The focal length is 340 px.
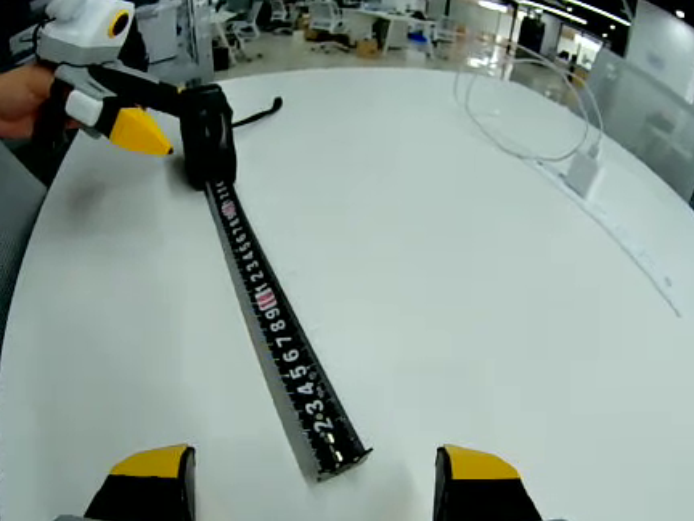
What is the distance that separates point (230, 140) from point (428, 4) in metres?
5.459

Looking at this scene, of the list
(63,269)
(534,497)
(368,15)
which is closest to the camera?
(534,497)

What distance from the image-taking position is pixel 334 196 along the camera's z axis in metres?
0.285

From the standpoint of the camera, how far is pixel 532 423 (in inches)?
6.24

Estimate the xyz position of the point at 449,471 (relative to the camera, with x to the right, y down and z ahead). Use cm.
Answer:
(3.1, 6.1, 8.2)

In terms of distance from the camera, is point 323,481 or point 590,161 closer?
point 323,481

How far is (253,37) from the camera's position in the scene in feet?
12.821

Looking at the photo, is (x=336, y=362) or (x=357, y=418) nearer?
(x=357, y=418)

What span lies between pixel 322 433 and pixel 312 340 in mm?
60

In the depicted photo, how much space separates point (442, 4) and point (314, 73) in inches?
201.47

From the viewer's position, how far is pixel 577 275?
0.823ft

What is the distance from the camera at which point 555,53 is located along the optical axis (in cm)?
404.2

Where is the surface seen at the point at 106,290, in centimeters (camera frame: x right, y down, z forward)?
(-16.6, 1.9, 19.3)

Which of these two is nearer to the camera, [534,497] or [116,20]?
[534,497]

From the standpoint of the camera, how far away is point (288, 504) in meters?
0.122

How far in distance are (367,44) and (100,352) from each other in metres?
4.538

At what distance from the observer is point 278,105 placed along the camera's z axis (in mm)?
422

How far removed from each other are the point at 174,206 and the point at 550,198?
389 millimetres

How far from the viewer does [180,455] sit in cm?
8.4

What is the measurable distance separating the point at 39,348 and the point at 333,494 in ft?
0.678

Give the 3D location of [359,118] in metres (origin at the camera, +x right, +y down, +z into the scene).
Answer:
(0.018, -0.186, 0.418)

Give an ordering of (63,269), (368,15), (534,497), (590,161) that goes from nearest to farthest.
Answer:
(534,497) < (63,269) < (590,161) < (368,15)

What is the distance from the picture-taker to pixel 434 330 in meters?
0.199
